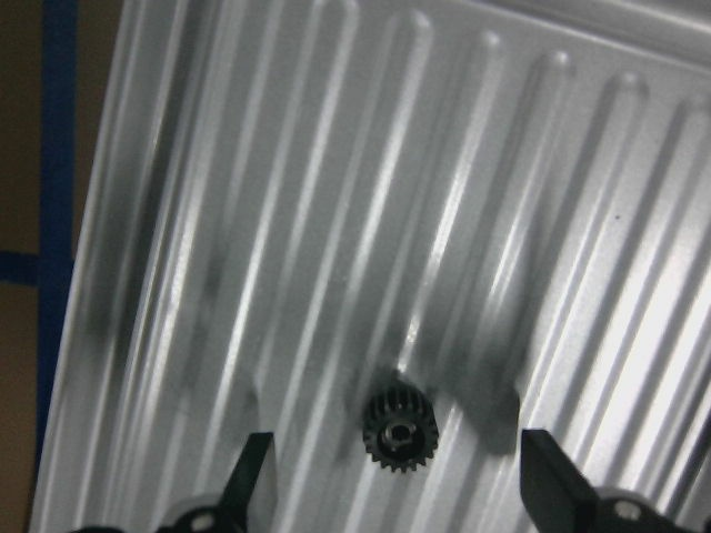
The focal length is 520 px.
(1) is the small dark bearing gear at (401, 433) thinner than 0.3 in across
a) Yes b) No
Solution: b)
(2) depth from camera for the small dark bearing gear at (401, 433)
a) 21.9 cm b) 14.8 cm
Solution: b)
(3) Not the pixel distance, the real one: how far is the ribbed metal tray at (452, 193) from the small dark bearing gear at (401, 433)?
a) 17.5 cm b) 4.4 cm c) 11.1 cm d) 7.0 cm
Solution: d)
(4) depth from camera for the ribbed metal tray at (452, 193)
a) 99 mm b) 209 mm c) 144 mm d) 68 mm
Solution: c)
